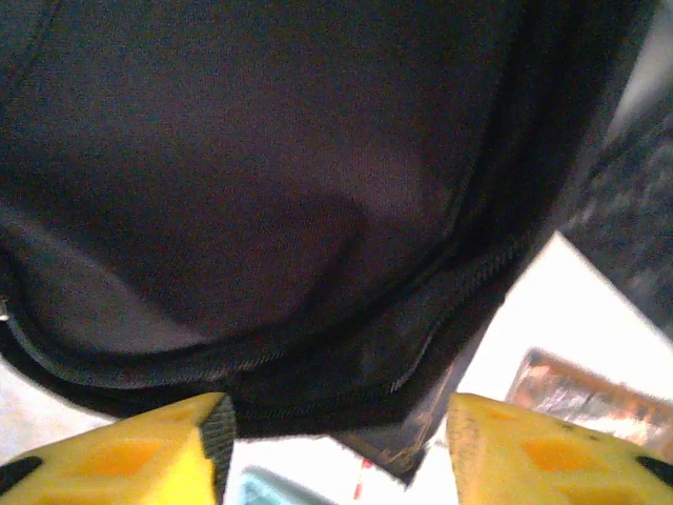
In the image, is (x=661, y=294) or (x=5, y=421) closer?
(x=661, y=294)

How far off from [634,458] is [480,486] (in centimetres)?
2.5

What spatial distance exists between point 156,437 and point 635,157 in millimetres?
187

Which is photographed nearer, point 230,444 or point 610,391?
point 230,444

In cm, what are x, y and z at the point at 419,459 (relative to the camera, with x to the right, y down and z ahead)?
(4.4, 10.8, 22.0)

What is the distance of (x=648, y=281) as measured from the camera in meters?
0.167

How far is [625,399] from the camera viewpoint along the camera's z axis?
188 mm

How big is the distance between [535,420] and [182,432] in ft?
0.208

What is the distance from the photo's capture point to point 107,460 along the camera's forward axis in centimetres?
6.9

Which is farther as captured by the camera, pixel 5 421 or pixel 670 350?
pixel 5 421

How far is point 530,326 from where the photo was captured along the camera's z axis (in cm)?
20.3

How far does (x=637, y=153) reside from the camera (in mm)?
160

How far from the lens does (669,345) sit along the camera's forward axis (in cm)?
17.0

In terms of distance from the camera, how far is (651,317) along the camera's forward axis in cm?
16.9

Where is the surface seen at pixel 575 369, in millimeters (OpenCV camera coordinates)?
(115, 54, 197)

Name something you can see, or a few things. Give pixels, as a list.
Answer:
- bag (264, 158)

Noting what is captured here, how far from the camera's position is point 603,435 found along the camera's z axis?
0.230 ft
